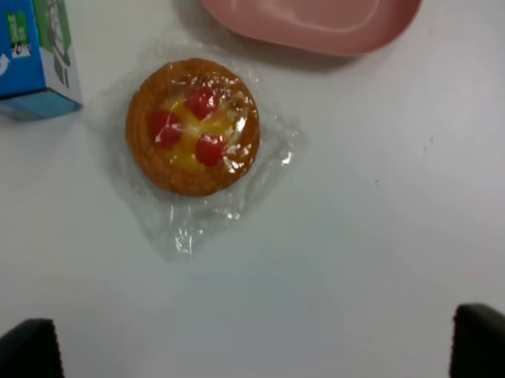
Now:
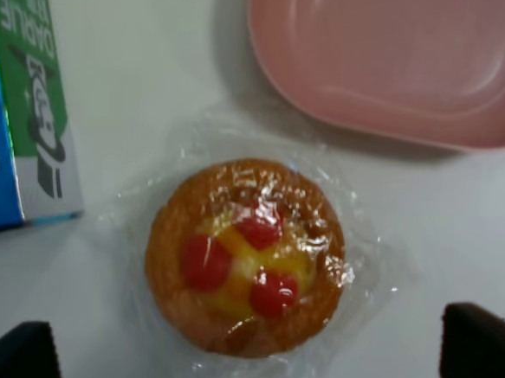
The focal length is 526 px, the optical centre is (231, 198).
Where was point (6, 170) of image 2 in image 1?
[36, 55]
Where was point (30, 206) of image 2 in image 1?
[51, 81]
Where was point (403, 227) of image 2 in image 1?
[303, 112]
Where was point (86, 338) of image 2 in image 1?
[87, 191]
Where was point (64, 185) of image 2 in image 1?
[70, 81]
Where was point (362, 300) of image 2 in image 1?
[276, 162]
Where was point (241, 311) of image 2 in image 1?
[190, 162]
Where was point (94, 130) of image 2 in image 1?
[89, 48]
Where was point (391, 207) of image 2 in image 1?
[295, 98]
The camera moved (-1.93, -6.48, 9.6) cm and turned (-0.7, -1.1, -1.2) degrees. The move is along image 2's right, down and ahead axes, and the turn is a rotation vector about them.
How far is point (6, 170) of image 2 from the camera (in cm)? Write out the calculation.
Same point in image 1: (36, 55)
Lens distortion: small
With the camera's turn undone = (36, 55) rotated by (0.7, 1.1, 1.2) degrees = (50, 45)
Parallax in y = 45 - 170 = -125 px
Pixels from centre = 45 - 198 = -153 px
Depth = (focal length · move down - pixels from centre · move ahead) / parallax = (526 · (-6.48) - (-153) · 9.6) / (-125) = (-3408.48 - (-1468.8)) / (-125) = -1939.68 / (-125) = 15.5 cm
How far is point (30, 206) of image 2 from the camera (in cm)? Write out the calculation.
Same point in image 1: (51, 81)
Lens distortion: small
With the camera's turn undone = (51, 81) rotated by (0.7, 1.1, 1.2) degrees = (64, 71)
Parallax in y = 71 - 206 = -135 px
Pixels from centre = 71 - 198 = -127 px
Depth = (focal length · move down - pixels from centre · move ahead) / parallax = (526 · (-6.48) - (-127) · 9.6) / (-135) = (-3408.48 - (-1219.2)) / (-135) = -2189.28 / (-135) = 16.2 cm
